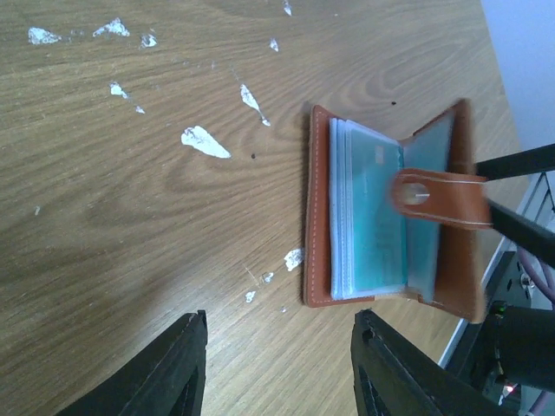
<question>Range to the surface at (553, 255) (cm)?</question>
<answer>14.3 centimeters</answer>
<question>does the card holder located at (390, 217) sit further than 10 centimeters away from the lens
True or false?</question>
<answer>true</answer>
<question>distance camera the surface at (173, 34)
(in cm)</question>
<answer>13.8 centimeters</answer>
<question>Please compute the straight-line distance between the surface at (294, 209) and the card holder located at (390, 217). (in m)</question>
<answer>0.060 meters</answer>
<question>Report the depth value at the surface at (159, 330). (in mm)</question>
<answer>123 millimeters</answer>
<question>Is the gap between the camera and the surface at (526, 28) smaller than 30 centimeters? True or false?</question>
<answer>false</answer>
